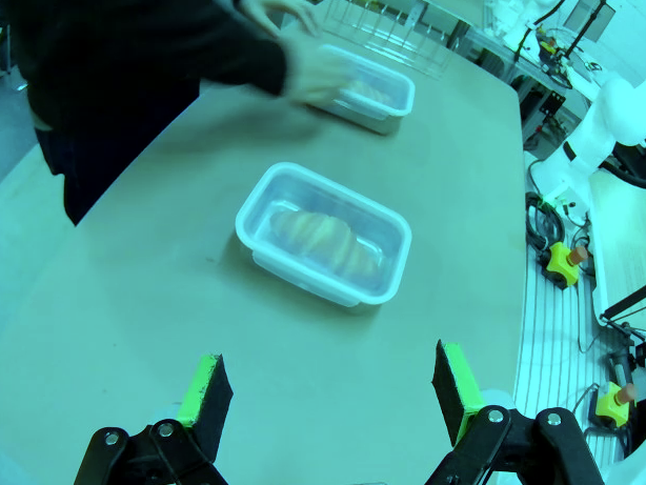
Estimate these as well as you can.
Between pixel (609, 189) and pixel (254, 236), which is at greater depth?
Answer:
pixel (609, 189)
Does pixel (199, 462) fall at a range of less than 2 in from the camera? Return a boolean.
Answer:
False
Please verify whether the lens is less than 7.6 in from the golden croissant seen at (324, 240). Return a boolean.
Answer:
False
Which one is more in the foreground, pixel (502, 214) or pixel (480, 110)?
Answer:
pixel (502, 214)
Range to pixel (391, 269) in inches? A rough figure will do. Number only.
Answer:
18
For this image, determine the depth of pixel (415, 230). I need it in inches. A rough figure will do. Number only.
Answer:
22
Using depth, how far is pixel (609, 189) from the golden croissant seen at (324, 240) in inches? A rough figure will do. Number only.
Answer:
45
